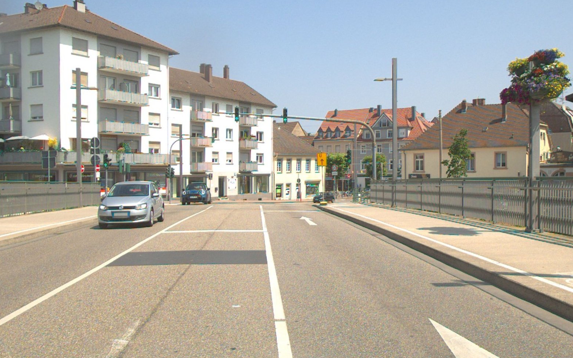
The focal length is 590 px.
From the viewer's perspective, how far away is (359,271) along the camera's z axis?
975cm

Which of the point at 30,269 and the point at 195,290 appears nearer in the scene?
the point at 195,290

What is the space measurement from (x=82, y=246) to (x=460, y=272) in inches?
335

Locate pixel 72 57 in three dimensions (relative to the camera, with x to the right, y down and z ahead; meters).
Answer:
(-19.03, -10.35, 53.27)

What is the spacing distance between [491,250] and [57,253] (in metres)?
8.84

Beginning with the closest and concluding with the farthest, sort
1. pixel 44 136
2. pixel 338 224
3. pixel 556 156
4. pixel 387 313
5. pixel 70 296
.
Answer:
pixel 387 313
pixel 70 296
pixel 338 224
pixel 44 136
pixel 556 156

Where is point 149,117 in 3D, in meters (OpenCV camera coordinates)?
(-14.06, -6.08, 61.30)

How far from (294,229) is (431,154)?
188 feet

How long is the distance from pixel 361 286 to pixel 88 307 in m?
3.64

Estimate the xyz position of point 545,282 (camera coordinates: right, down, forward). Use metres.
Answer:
(3.45, 1.32, 7.84)

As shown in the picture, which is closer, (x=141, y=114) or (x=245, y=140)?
(x=141, y=114)

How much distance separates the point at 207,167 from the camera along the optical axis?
69.2 metres

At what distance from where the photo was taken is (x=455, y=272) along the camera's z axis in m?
9.72

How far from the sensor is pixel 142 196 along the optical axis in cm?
1976

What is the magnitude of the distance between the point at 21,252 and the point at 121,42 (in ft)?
158

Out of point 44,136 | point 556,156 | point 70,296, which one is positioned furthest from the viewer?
point 556,156

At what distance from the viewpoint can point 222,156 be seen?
73.3 m

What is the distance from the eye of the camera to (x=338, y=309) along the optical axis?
7015mm

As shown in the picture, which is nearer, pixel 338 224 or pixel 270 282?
pixel 270 282

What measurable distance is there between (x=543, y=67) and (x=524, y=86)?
0.82 metres

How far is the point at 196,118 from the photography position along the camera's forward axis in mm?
67872

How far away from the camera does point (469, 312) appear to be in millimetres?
6838

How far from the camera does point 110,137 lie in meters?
56.8
